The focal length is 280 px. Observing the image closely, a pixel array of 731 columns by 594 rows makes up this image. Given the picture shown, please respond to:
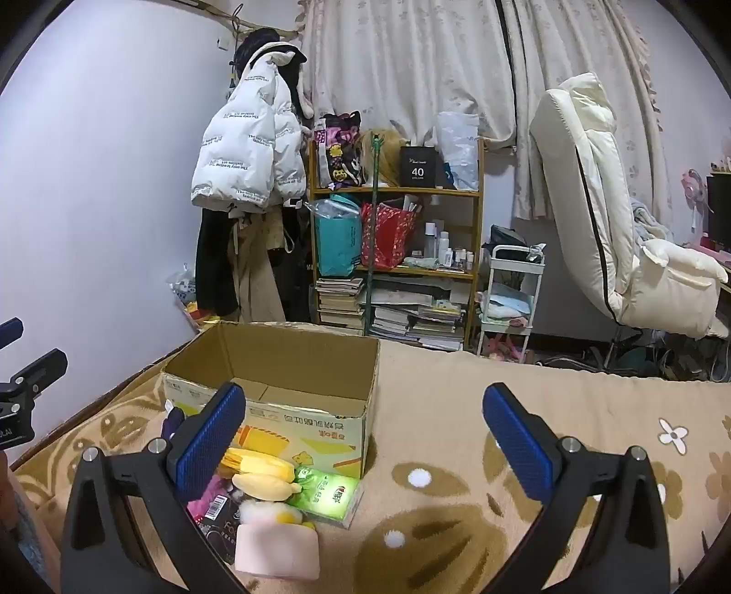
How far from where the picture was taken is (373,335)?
4.008ft

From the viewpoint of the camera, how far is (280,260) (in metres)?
1.24

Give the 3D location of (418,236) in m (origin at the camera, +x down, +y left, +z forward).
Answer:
(-0.295, -0.236, 1.197)

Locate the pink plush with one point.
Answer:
[203, 501]

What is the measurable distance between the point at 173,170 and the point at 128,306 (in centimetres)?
64.0

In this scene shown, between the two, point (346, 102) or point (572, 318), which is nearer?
point (346, 102)

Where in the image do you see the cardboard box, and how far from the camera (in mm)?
[315,421], 236 mm

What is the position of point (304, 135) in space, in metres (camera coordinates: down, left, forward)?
(-0.690, 0.246, 0.993)

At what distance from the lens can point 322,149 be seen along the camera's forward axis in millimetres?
992

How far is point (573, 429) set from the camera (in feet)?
1.00

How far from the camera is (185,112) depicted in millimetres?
915

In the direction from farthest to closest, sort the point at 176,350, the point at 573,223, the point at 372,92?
the point at 176,350, the point at 372,92, the point at 573,223

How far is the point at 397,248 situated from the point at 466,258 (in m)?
0.29

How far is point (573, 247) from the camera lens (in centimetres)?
74.9

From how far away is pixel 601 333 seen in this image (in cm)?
113.6

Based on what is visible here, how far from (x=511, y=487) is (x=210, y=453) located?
325mm

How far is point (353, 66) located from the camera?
1006mm

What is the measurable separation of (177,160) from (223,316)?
2.556 ft

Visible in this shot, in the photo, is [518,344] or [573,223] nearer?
[573,223]
